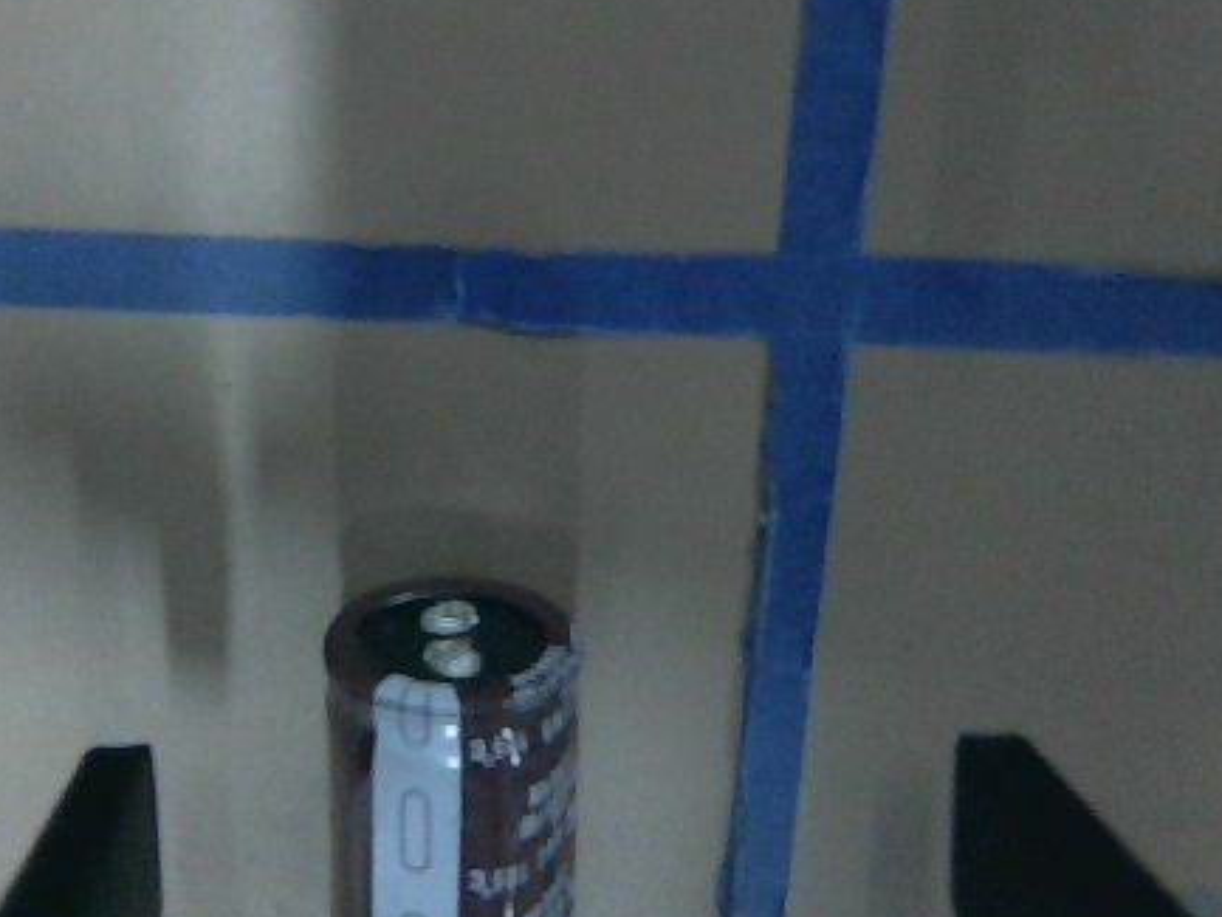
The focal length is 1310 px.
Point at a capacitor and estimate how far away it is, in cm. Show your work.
Location: (450, 670)
Opposite edges: (334, 775), (574, 775)
Size in the image = 574 − 334 = 240 px
True size ≈ 2.7 cm
Distance from the camera = focal length × true size ÷ size in the image = 1310 × 2.7 ÷ 240 = 14.7 cm
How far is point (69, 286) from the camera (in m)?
0.16
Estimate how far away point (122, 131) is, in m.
0.15
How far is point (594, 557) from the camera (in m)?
0.17
